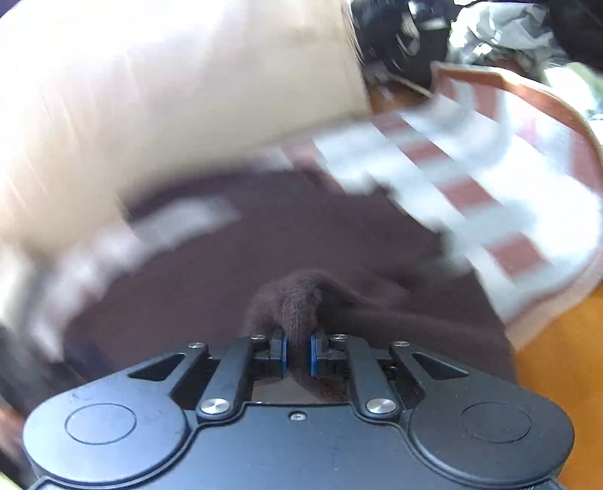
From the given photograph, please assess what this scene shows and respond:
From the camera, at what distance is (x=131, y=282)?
46.2 centimetres

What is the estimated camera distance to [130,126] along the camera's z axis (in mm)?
502

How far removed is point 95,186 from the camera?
56.7cm

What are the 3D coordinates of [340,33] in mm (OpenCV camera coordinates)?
(94, -497, 470)

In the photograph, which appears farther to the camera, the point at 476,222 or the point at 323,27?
the point at 323,27

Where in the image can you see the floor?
[557,357]

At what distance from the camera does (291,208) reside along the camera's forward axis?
0.433 metres

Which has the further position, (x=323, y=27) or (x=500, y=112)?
(x=323, y=27)

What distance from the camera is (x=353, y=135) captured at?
58.1 centimetres

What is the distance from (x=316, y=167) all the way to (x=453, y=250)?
320 millimetres

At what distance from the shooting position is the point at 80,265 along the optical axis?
0.686 m

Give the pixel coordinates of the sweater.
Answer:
(301, 301)

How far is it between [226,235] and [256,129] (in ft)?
1.011

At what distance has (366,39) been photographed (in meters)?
0.533

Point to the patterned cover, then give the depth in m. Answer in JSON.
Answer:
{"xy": [490, 196], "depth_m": 0.338}

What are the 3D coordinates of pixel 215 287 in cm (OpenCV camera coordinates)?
(-11.6, 4.3, 38.3)

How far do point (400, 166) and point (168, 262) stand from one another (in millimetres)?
438

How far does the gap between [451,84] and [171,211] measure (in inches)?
27.46

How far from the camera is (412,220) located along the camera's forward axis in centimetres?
35.4

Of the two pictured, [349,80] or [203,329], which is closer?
[203,329]
